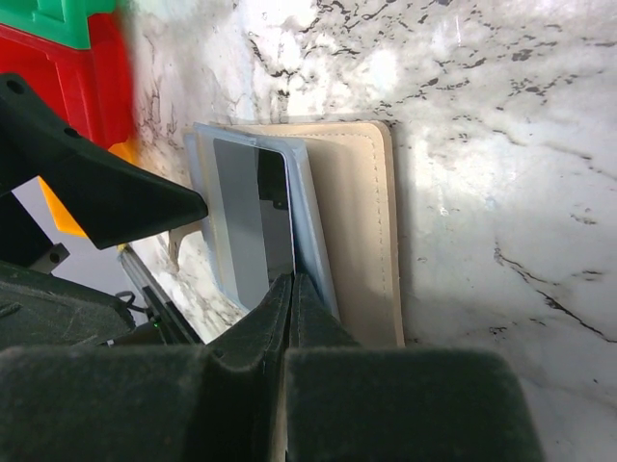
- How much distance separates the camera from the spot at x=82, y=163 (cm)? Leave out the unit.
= 19.0
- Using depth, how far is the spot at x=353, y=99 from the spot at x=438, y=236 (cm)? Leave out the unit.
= 4.4
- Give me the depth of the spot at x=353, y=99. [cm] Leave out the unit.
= 10.6
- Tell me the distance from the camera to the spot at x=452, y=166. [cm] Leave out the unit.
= 8.7
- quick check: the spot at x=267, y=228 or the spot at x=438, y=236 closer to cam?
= spot at x=438, y=236
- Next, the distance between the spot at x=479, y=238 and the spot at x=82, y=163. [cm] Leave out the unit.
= 19.0
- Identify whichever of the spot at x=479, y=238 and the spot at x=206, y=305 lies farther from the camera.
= spot at x=206, y=305
